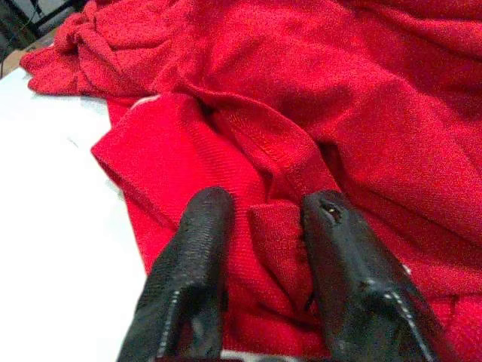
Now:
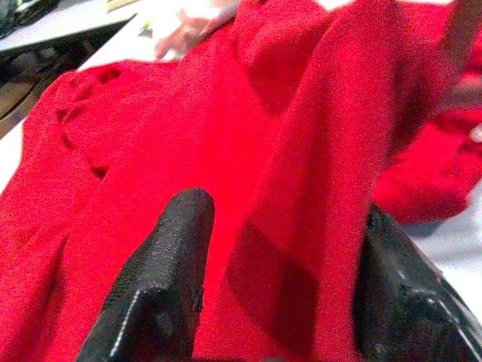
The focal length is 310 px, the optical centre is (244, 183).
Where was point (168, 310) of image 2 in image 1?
on the gripper
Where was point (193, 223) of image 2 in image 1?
on the gripper
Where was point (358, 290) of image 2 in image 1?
on the gripper
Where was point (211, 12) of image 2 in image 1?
out of view
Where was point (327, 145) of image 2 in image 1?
moved
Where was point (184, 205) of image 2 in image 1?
on the gripper
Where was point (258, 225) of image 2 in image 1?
moved
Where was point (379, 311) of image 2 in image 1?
on the gripper
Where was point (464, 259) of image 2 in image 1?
out of view
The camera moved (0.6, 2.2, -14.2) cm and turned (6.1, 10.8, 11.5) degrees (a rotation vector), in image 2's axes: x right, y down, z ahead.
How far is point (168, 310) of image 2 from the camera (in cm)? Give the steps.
In image 1: it moves with the camera, so can't triangulate
Depth ~ 5.9 cm
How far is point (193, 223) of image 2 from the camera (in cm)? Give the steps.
In image 1: it moves with the camera, so can't triangulate
Depth ~ 7.6 cm
